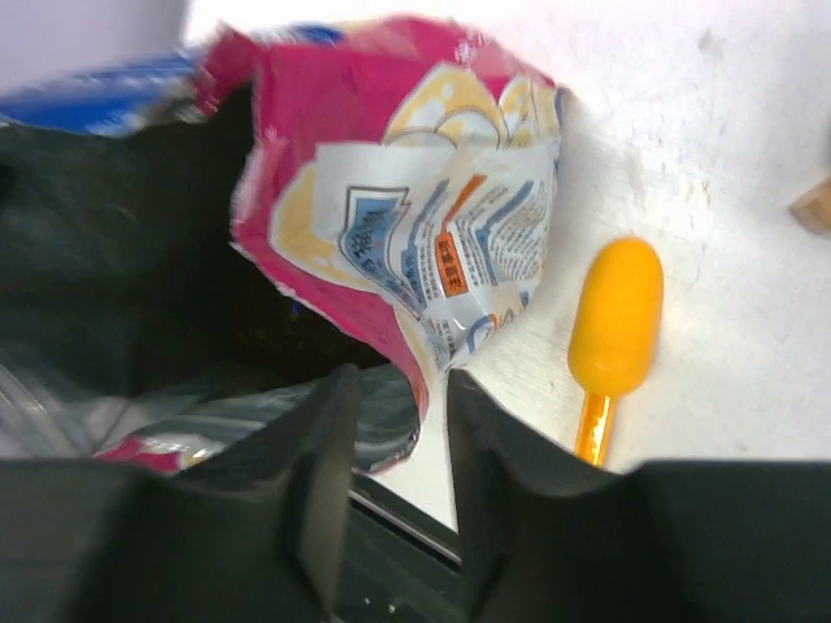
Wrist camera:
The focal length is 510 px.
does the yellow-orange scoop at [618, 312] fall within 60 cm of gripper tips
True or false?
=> true
